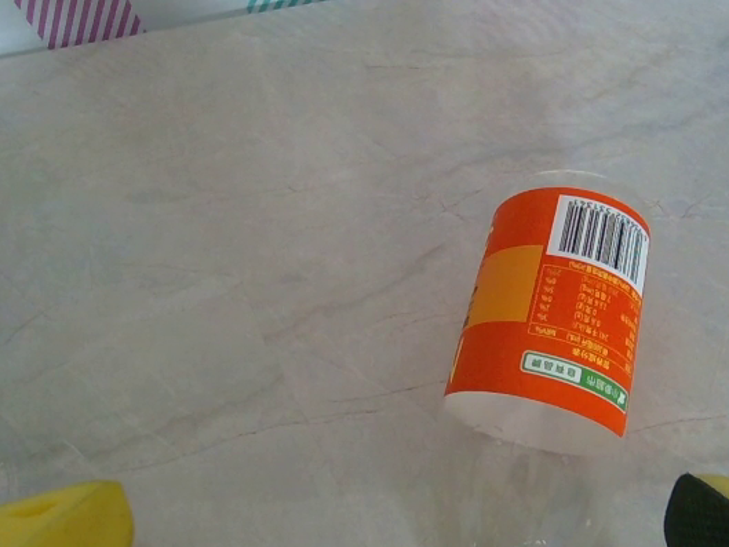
Q: Based on the photo, is the orange label too wide to grip with fingers that open to 3cm? Write 1 for yes and 0 for no.
A: 1
Q: The camera is staying still. Which way should the orange label move so it's centred from side to side in the photo?
A: left
Q: To drag the orange label across to the barcode, does it go up or down in the image?
A: up
